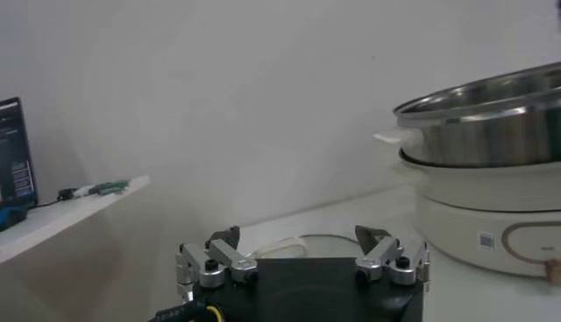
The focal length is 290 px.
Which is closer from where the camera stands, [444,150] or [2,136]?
[444,150]

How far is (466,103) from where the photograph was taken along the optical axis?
520mm

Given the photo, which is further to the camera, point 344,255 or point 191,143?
point 191,143

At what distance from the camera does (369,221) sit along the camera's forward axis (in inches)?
23.38

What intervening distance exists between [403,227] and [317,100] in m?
0.345

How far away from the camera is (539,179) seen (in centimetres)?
29.8

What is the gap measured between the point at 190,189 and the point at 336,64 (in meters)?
0.479

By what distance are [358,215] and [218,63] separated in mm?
476

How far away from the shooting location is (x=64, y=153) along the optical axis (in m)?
0.737

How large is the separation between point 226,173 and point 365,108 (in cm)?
38.1

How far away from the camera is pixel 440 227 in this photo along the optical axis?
40.4cm

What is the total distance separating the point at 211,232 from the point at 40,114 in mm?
523

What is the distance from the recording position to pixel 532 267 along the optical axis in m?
0.324

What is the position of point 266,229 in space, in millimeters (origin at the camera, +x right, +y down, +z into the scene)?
(-42, 159, 693)

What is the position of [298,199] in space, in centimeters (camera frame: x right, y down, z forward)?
(3.9, 9.2, 74.9)

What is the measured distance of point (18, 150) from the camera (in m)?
0.638

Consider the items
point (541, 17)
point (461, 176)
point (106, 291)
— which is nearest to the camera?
point (461, 176)

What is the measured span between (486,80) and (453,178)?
0.275 metres

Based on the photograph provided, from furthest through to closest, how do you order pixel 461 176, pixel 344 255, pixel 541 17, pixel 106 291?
pixel 106 291
pixel 541 17
pixel 344 255
pixel 461 176

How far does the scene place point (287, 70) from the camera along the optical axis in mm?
679

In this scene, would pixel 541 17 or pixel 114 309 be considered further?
pixel 114 309

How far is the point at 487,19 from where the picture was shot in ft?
2.103

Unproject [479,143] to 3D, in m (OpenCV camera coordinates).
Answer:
(0.219, -0.023, 0.319)
